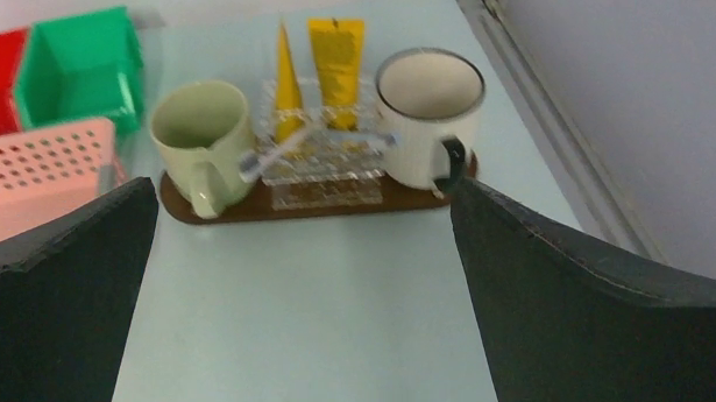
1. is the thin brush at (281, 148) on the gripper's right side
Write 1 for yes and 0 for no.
0
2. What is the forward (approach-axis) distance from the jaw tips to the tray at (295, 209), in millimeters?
Approximately 153 mm.
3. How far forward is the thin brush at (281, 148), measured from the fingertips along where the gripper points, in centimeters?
Approx. 15.5 cm.
